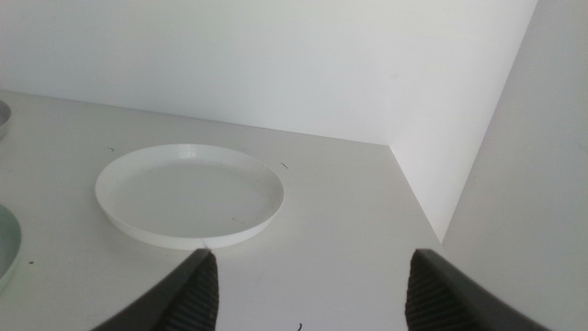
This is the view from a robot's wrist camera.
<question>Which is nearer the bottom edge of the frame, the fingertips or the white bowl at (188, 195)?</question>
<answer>the fingertips</answer>
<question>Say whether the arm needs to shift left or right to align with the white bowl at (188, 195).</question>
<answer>left</answer>
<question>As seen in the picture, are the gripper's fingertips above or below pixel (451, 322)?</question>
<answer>above</answer>
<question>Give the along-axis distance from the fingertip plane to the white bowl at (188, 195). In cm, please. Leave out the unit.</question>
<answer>30.5</answer>
